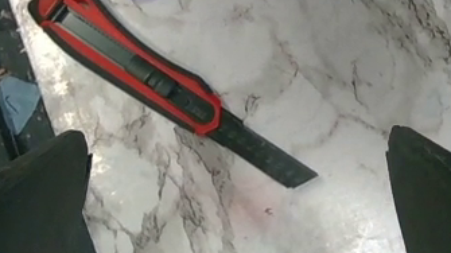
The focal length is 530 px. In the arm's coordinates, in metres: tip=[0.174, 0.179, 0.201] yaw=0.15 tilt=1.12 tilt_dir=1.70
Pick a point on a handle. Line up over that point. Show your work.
Handle: pixel (70, 14)
Spot straight below the gripper: (237, 176)
Offset right in the picture ≈ -0.106 m
Offset up in the picture ≈ 0.102 m
Picture right, in the arm's axes = (cos(yaw), sin(yaw)) = (cos(0.15), sin(0.15)) = (0.989, 0.149)
Picture up, in the arm's axes = (-sin(yaw), cos(yaw)) = (-0.149, 0.989)
Move = offset right × picture right + offset up × picture up = -0.106 × (0.989, 0.149) + 0.102 × (-0.149, 0.989) = (-0.120, 0.085) m
Goal = tip + move = (0.174, 0.179) + (-0.120, 0.085) = (0.054, 0.264) m
Length of the move = √((-0.120)² + 0.085²) = 0.147 m
Lined up to begin with (within 0.02 m)? 0.147 ≥ 0.02, so no
